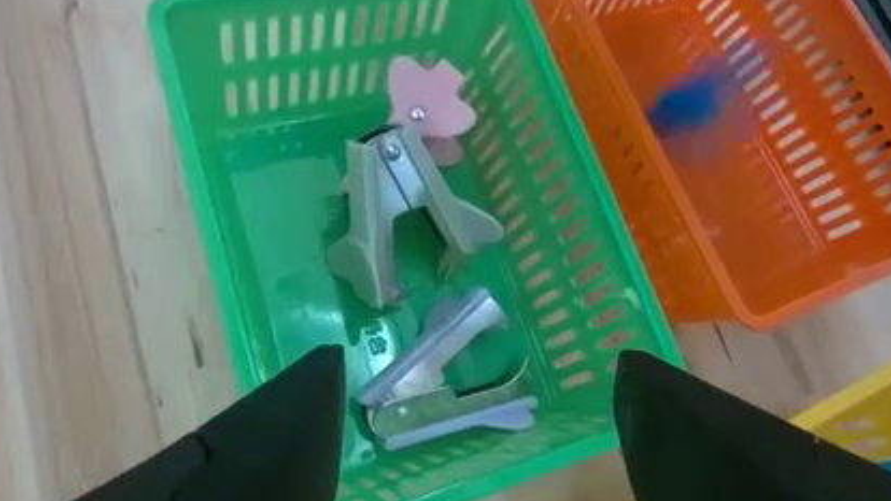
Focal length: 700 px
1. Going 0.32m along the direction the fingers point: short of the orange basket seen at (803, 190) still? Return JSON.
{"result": false}
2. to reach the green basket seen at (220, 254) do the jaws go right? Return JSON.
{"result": false}
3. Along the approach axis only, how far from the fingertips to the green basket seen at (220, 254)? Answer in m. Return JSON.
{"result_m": 0.066}
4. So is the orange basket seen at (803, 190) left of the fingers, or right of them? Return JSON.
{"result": "right"}
